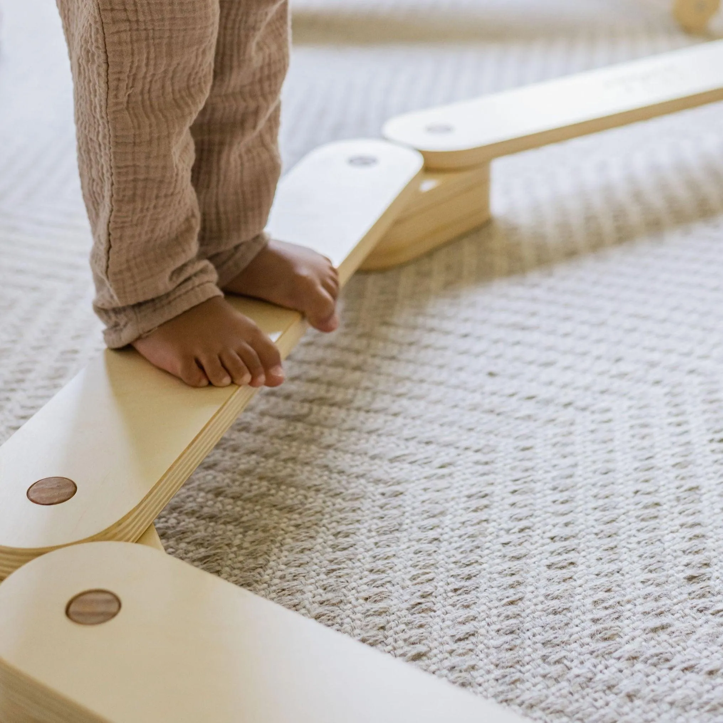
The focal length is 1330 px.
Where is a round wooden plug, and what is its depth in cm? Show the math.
Pixel: (93, 607)
Endpoints: (65, 612), (120, 603)
Size in pixels = √((120 − 65)² + (612 − 603)²) = 56 px
Real size ≈ 3.3 cm
Depth = focal length × real size / size in pixels = 1330 × 3.3 / 56 = 78.4 cm
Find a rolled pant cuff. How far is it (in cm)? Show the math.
Pixel: (153, 313)
Endpoints: (104, 333), (217, 286)
Size in pixels = √((217 − 104)² + (333 − 286)²) = 122 px
Real size ≈ 9.0 cm
Depth = focal length × real size / size in pixels = 1330 × 9.0 / 122 = 98.1 cm
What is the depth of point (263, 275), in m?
1.04
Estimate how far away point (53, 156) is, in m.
1.45
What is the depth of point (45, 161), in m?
1.44
